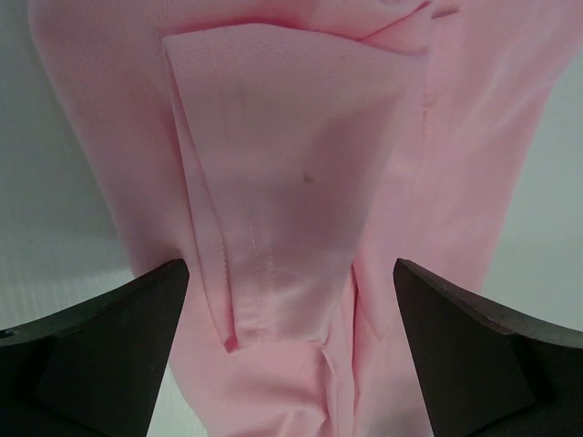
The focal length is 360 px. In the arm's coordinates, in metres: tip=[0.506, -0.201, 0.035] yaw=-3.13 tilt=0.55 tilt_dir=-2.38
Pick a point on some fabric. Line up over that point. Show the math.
Fabric: at (288, 146)
Going straight down, the gripper lands at: (276, 247)
Offset right in the image: about 0.008 m
Offset up in the image: about 0.046 m
Image right, in the arm's axes = (cos(yaw), sin(yaw)) = (cos(-3.13), sin(-3.13)) = (-1.000, -0.012)
Image up, in the arm's axes = (-sin(yaw), cos(yaw)) = (0.012, -1.000)
Move = offset right * image right + offset up * image up = 0.008 * (-1.000, -0.012) + 0.046 * (0.012, -1.000) = (-0.007, -0.046) m
Target = tip + move = (0.506, -0.201) + (-0.007, -0.046) = (0.499, -0.247) m
Distance to move = sqrt((-0.007)^2 + (-0.046)^2) = 0.047 m
Lined up before moving (within 0.02 m)? 0.047 >= 0.02, so no
